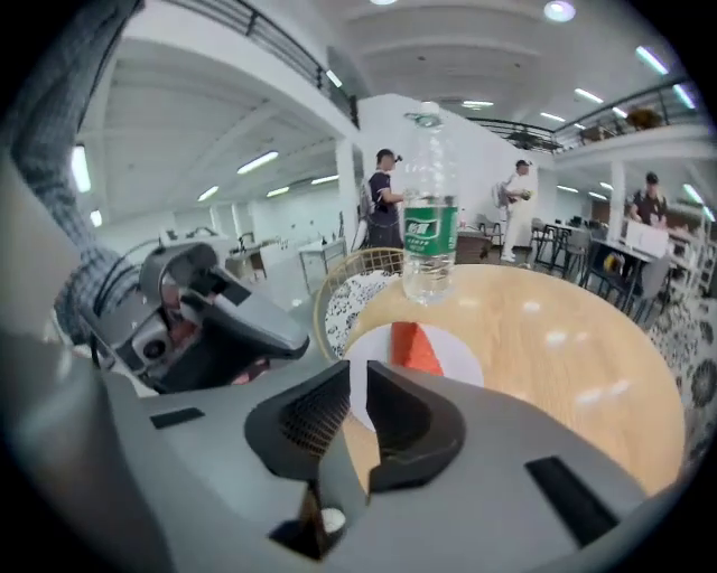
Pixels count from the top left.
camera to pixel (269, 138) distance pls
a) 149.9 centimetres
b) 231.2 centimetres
b
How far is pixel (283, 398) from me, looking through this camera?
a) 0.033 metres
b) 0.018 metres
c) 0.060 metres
c
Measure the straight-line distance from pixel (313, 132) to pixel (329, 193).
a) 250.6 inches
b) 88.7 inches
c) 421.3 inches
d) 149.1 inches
b
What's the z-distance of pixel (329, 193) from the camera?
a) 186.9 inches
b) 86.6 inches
a
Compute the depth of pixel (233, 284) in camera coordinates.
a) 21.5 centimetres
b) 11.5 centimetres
b
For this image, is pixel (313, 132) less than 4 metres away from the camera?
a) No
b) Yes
b
